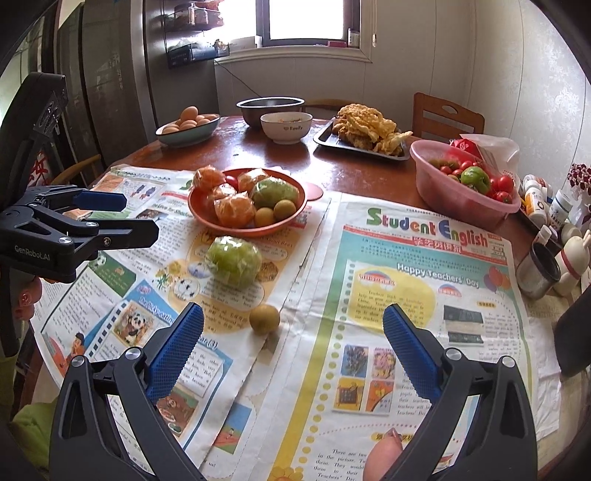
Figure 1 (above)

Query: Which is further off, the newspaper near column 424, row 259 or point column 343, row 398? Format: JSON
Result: {"value": "newspaper near column 424, row 259"}
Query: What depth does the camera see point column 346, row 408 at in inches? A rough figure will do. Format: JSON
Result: {"value_in": 5}
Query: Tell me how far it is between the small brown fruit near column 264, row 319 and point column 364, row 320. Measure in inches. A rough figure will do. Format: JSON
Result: {"value_in": 3}
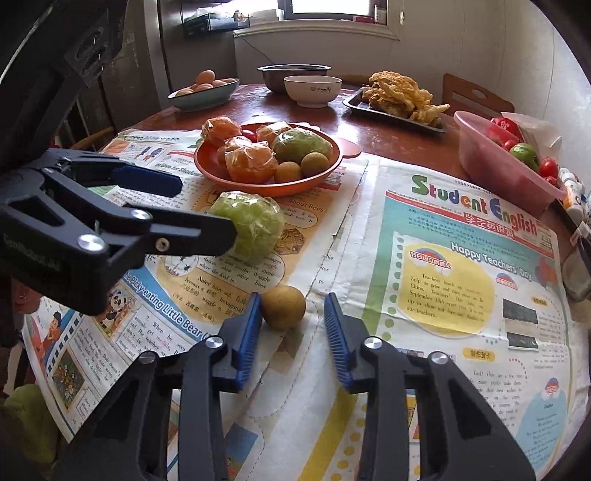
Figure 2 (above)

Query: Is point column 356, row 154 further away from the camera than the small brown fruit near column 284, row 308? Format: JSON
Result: {"value": true}
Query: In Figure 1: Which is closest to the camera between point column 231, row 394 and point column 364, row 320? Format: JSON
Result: {"value": "point column 231, row 394"}
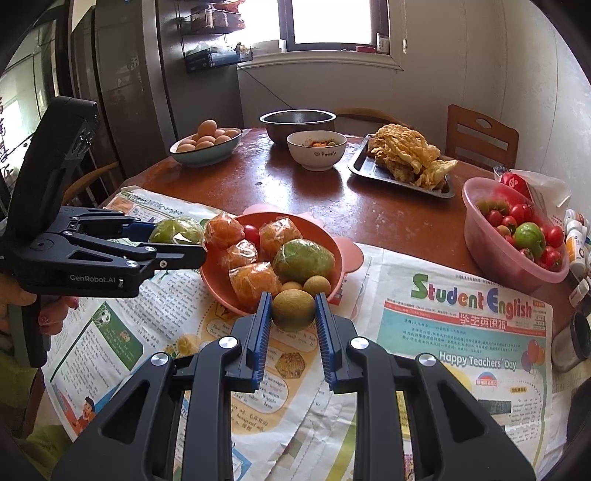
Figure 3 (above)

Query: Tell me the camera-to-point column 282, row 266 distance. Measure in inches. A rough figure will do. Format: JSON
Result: {"value_in": 8}
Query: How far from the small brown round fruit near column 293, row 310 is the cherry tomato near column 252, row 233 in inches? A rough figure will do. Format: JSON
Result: {"value_in": 6}
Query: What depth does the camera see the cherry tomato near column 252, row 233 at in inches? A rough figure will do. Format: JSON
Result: {"value_in": 10}
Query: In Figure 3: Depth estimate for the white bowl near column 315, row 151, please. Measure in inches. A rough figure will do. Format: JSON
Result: {"value_in": 14}
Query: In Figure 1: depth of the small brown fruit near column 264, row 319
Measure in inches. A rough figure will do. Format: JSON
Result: {"value_in": 6}
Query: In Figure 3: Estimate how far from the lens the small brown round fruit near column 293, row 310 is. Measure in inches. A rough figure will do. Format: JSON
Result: {"value_in": 4}
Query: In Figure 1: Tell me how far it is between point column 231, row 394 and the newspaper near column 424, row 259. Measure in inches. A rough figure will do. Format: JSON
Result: {"value_in": 9}
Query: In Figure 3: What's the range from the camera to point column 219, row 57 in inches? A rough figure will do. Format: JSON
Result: {"value_in": 27}
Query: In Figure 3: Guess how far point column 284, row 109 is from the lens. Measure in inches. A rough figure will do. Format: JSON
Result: {"value_in": 45}
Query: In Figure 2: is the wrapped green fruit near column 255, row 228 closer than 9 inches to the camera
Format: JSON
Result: {"value": true}
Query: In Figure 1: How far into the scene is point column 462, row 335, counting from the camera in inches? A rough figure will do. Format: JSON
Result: {"value_in": 6}
